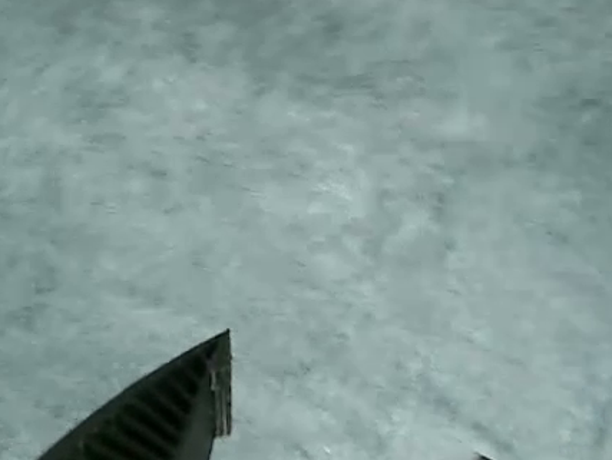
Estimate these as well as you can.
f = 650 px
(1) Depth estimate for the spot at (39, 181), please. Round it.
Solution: 0.19 meters.
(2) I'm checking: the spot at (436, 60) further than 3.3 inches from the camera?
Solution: Yes.
